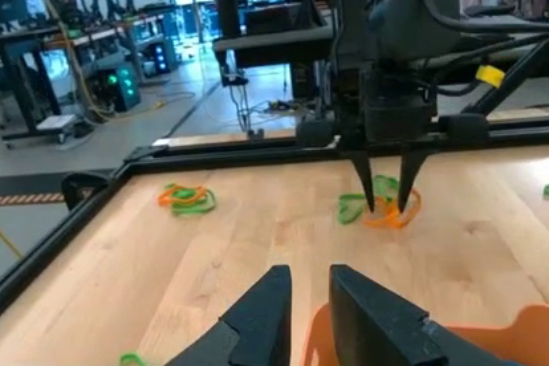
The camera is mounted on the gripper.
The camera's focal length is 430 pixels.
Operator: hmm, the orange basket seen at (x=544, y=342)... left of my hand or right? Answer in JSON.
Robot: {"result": "right"}
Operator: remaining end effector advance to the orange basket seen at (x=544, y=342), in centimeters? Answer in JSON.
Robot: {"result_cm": 12.0}
